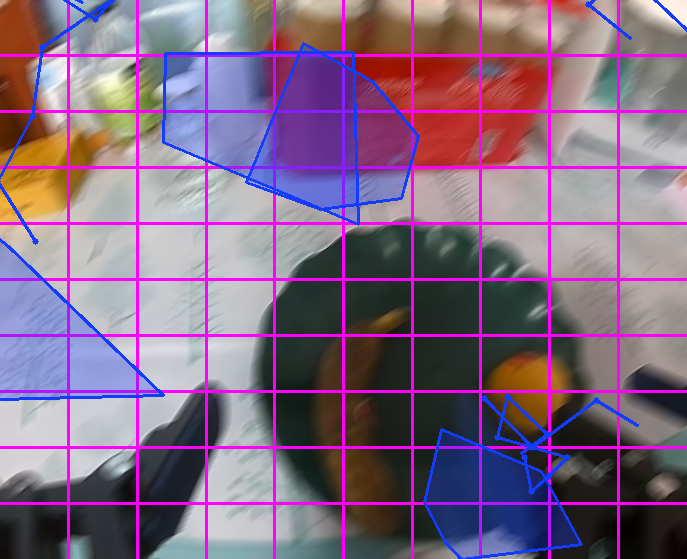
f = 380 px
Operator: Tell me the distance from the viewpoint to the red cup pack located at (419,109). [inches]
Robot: From where the picture was taken, the red cup pack located at (419,109) is about 12.4 inches away.
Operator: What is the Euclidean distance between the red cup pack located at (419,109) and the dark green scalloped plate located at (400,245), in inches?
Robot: Going straight from the red cup pack located at (419,109) to the dark green scalloped plate located at (400,245) covers 5.0 inches.
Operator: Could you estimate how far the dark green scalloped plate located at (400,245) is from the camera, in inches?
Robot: In this image, the depth of the dark green scalloped plate located at (400,245) is roughly 12.2 inches.
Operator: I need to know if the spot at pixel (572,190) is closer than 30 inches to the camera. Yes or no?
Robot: yes
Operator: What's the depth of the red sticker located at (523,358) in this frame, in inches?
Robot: The red sticker located at (523,358) appears at a camera distance of 8.9 inches.
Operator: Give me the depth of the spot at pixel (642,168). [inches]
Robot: From where the picture was taken, the spot at pixel (642,168) is about 15.7 inches away.
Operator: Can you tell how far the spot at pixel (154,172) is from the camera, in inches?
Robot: The spot at pixel (154,172) sits 12.5 inches from the camera.
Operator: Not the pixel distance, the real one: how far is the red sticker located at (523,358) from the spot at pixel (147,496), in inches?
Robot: The straight-line distance between the red sticker located at (523,358) and the spot at pixel (147,496) is 9.0 inches.
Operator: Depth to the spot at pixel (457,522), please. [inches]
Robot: The distance from the camera to the spot at pixel (457,522) is 7.5 inches.
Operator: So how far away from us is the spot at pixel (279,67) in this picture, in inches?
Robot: The z-distance from the camera to the spot at pixel (279,67) is 10.4 inches.
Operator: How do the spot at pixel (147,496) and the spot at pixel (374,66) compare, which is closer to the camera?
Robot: Measured from the camera, the closer of the spot at pixel (147,496) and the spot at pixel (374,66) is the spot at pixel (147,496).
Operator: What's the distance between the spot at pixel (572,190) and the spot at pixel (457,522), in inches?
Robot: The Euclidean distance from the spot at pixel (572,190) to the spot at pixel (457,522) measures 15.7 inches.
